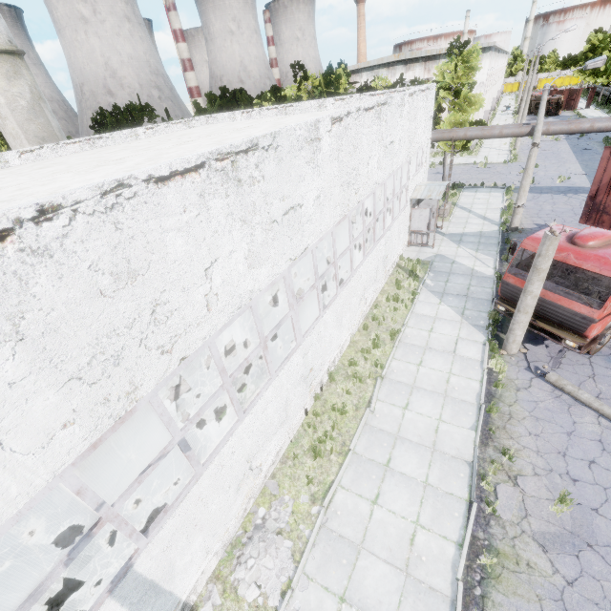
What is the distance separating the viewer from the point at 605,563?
6199 millimetres

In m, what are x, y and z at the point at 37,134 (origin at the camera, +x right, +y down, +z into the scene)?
(-15.07, -9.64, 17.19)

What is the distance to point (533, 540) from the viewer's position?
664cm

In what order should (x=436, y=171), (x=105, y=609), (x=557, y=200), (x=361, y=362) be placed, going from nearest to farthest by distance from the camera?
(x=105, y=609) → (x=361, y=362) → (x=557, y=200) → (x=436, y=171)

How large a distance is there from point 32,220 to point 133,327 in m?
1.65

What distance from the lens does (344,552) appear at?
6895mm

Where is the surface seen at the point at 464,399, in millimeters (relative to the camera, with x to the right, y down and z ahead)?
(5028, 2975, 9664)

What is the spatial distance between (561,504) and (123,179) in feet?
33.9

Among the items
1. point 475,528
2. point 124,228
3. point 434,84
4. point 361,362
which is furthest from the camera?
point 434,84

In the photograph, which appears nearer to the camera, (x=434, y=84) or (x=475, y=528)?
(x=475, y=528)

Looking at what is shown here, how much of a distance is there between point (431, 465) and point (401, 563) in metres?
2.42

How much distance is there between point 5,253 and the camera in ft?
9.49

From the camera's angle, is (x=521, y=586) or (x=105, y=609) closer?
(x=105, y=609)

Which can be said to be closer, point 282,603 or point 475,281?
point 282,603

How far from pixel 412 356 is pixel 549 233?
5.62 metres

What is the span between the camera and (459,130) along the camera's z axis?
18859 millimetres

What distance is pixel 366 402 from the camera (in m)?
10.0

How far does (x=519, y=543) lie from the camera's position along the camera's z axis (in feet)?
21.7

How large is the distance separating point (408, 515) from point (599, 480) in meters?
4.71

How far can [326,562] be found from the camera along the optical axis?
6785mm

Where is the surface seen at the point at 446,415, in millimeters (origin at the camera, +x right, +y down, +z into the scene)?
(4282, 3353, 9289)

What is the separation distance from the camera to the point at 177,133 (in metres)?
21.8

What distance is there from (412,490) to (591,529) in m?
3.65
